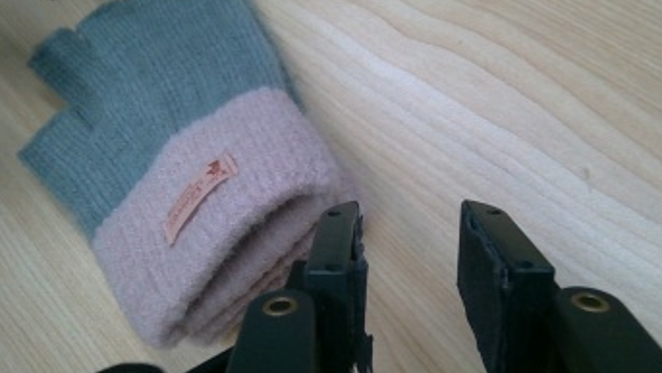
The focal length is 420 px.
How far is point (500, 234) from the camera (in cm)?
8.5
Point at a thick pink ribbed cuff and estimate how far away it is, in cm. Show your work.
Position in the image: (184, 283)
Opposite edges: (119, 304), (316, 133)
Apparent size = √((316 - 119)² + (304 - 133)²) = 261 px
Physical size ≈ 8.4 cm
Depth = focal length · physical size / apparent size = 420 · 8.4 / 261 = 13.5 cm
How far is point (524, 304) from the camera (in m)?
0.074
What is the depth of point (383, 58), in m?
0.184
